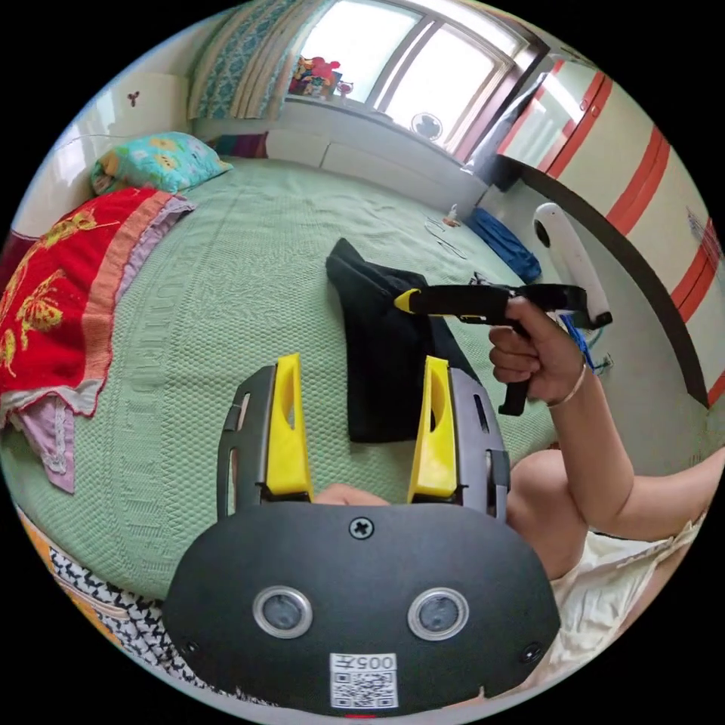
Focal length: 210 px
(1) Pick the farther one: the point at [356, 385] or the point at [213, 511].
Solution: The point at [356, 385].
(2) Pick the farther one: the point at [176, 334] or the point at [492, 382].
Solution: The point at [492, 382].
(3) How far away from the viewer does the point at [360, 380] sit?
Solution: 11.3 inches.
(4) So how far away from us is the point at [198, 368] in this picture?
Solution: 8.4 inches.
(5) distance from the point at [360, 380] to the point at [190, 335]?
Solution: 9.6 inches.
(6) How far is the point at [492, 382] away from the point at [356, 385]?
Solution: 12.5 inches.
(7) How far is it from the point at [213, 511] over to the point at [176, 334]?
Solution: 9.0 inches.
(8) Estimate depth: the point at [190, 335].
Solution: 8.9 inches.
